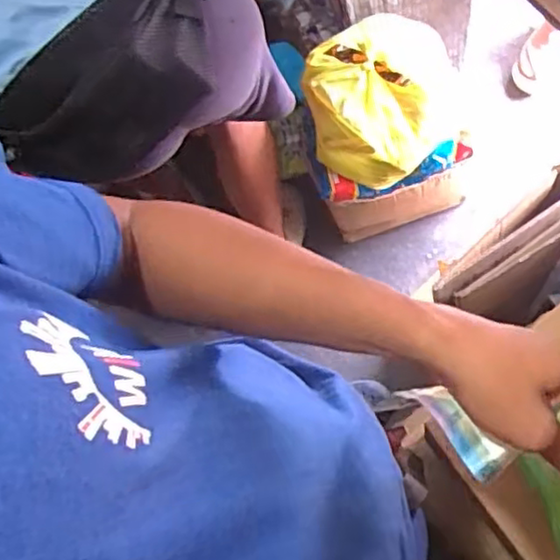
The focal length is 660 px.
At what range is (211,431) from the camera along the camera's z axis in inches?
14.21

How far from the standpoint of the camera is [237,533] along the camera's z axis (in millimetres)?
334

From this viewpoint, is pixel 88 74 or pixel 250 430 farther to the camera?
pixel 88 74

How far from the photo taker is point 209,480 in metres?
0.336

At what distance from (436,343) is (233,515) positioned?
0.135 metres

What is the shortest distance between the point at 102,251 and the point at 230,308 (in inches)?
3.37

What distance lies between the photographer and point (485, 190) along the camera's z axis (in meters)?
1.640

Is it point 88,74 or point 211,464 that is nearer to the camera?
point 211,464

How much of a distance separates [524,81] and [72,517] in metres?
1.542

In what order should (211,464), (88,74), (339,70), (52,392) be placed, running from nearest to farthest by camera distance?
1. (52,392)
2. (211,464)
3. (88,74)
4. (339,70)

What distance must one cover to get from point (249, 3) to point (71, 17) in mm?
204

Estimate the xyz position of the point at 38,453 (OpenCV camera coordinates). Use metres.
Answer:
(-0.079, 0.056, 0.263)

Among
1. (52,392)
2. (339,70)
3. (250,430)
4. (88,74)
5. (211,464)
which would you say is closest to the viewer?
(52,392)

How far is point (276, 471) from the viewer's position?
0.383m

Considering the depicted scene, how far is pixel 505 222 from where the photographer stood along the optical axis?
1008mm

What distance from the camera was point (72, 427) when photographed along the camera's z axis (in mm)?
279

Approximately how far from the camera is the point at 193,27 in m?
0.680

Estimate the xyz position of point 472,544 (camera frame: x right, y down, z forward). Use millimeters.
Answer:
(284, 374, 1007)

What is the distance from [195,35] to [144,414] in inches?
18.82

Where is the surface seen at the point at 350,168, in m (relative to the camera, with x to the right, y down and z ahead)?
(0.132, -0.210, 1.229)

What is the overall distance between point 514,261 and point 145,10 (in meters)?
0.696

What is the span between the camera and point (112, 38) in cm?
63.6
